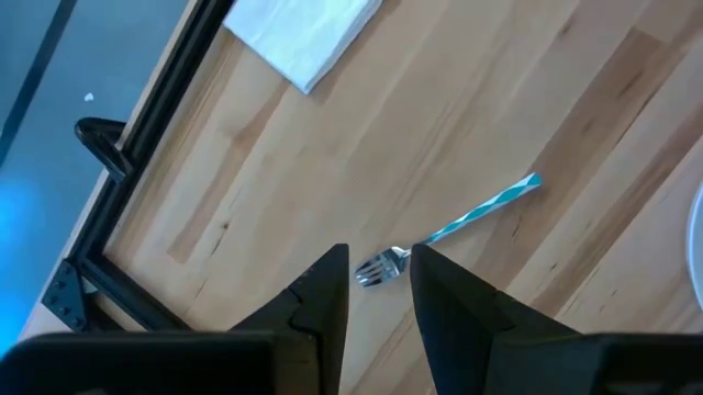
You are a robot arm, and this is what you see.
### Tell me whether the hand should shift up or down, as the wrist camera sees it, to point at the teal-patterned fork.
Down.

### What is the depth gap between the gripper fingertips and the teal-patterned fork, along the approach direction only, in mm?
186 mm.

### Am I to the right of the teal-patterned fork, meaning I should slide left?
No.

